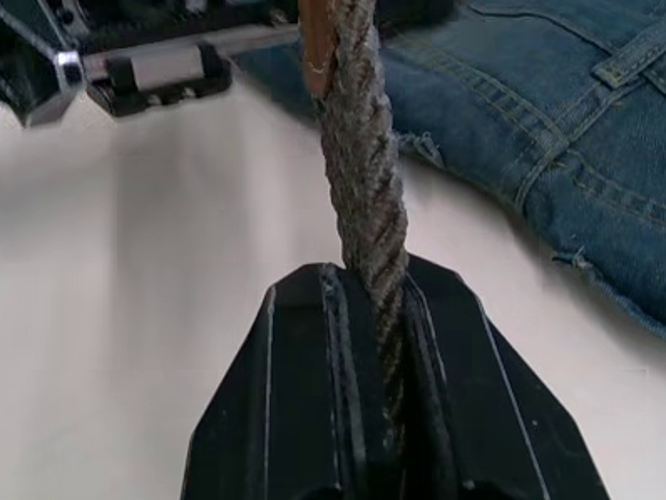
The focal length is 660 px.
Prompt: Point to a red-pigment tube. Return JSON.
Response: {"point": null}

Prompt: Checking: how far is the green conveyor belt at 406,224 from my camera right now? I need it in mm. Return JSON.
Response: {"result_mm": null}

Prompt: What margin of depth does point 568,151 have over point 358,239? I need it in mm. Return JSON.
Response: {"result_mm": 164}

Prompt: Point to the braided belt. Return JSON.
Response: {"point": [362, 178]}

